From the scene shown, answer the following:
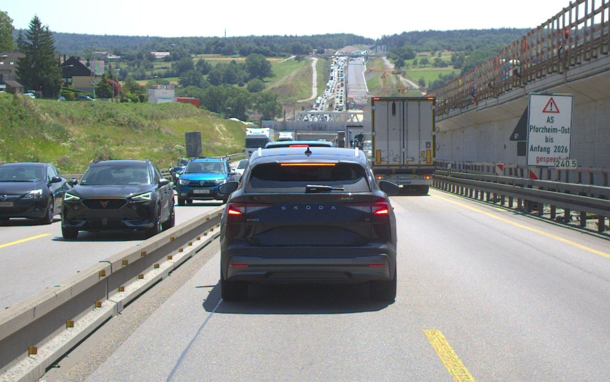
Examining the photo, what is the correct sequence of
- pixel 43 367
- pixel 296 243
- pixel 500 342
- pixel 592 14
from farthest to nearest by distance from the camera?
pixel 592 14
pixel 296 243
pixel 500 342
pixel 43 367

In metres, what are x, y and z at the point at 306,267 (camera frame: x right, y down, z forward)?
(0.01, 0.72, 13.31)

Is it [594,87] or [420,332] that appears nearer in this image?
[420,332]

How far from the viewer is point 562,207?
34.0 m

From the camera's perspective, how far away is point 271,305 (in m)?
14.0

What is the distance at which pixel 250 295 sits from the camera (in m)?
14.1

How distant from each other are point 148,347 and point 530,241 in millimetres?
14117

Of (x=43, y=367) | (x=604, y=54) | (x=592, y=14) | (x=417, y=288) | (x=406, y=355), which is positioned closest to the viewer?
(x=43, y=367)

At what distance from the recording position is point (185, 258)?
18547 millimetres

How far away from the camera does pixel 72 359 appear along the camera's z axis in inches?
413

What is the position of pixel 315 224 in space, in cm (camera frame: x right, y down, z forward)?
(10, 32, 1335)

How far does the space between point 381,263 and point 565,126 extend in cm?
2549

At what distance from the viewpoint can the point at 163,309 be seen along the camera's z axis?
13.8 metres

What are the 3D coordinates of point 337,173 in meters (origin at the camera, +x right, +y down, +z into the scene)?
(0.32, -0.17, 13.74)

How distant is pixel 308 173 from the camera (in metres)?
13.7

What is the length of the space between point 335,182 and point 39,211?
67.3 ft

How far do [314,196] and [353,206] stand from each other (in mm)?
395

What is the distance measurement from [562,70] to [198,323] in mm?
38871

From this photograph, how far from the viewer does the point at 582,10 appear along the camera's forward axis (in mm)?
44969

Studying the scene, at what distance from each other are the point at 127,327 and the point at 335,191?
2414 mm

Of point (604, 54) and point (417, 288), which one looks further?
point (604, 54)

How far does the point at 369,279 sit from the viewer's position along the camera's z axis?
13.5 m

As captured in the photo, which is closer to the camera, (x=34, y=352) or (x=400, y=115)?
(x=34, y=352)
